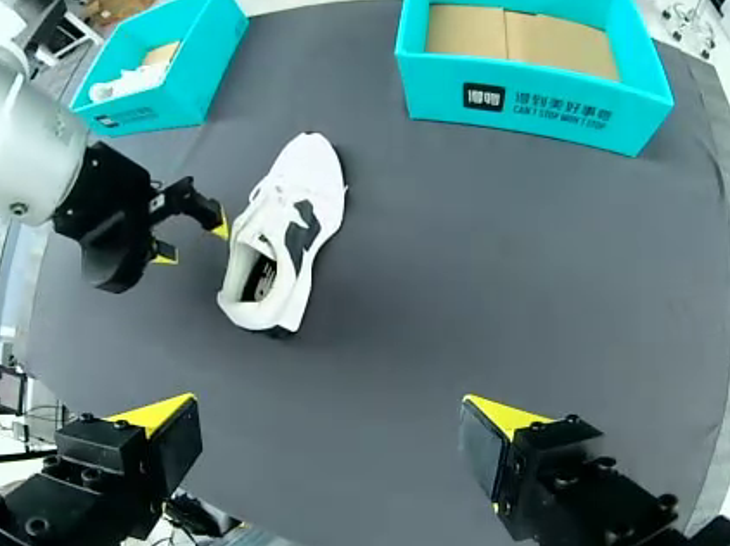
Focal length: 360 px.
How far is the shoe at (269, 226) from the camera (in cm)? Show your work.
True size ≈ 11.4 cm
Endpoints: (240, 214), (320, 247)
Size in pixels = √((320 − 240)² + (247 − 214)²) = 87 px
Depth = focal length × true size ÷ size in pixels = 360 × 11.4 ÷ 87 = 47.2 cm
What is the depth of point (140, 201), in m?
0.28
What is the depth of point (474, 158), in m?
0.47
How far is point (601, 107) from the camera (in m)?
0.33
